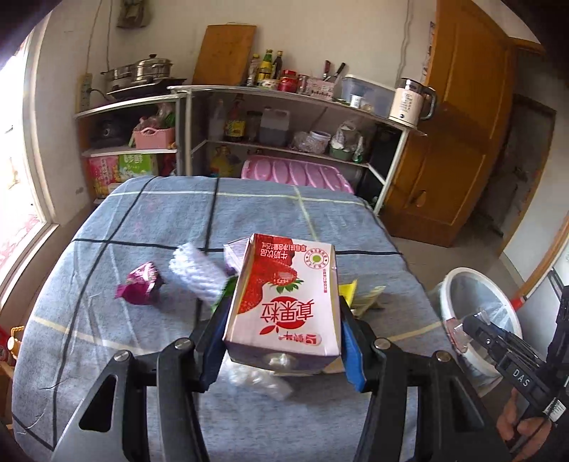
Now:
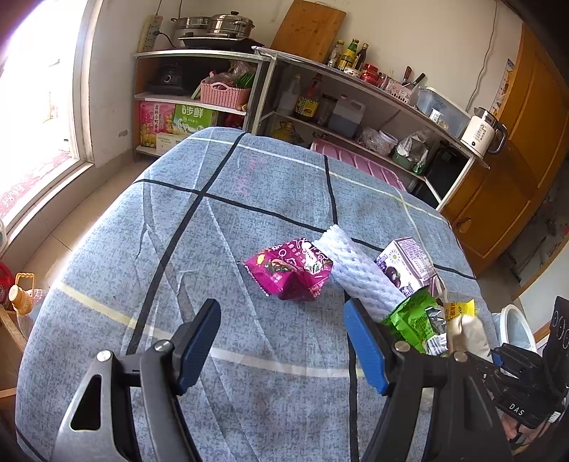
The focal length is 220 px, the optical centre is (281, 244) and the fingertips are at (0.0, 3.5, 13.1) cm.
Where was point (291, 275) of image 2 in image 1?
[128, 287]
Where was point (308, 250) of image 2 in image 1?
[147, 268]
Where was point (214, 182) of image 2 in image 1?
[119, 230]
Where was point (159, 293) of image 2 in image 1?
[79, 311]
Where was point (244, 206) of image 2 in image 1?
[134, 244]
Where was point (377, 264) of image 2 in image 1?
[223, 267]
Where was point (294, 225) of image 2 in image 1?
[168, 250]
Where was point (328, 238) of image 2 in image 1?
[178, 255]
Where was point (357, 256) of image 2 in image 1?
[196, 265]
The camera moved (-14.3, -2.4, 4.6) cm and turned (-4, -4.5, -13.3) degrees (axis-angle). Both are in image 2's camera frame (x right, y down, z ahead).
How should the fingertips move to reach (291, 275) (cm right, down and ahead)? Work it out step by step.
Match in image 1: (128, 287)
Lens distortion: too large to triangulate
Estimated depth ≈ 13.7 cm
Right of the camera = (x − centre x) × depth / focal length = (291 − 281) × 13.7 / 220 = 0.6 cm
Down from the camera = (y − centre y) × depth / focal length = (275 − 244) × 13.7 / 220 = 1.9 cm
Offset = (right, down, depth) − fingertips = (0.6, 1.9, 13.7) − (0.0, 3.5, 13.1) = (0.6, -1.6, 0.6) cm
Would closing now pinch that exact spot? maybe
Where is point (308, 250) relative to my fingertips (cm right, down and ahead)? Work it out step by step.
Match in image 1: (147, 268)
Lens distortion: too large to triangulate
Estimated depth ≈ 16.2 cm
Right of the camera = (x − centre x) × depth / focal length = (308 − 281) × 16.2 / 220 = 2.0 cm
Down from the camera = (y − centre y) × depth / focal length = (250 − 244) × 16.2 / 220 = 0.4 cm
Offset = (right, down, depth) − fingertips = (2.0, 0.4, 16.2) − (0.0, 3.5, 13.1) = (2.0, -3.1, 3.1) cm
Would closing now pinch that exact spot? no
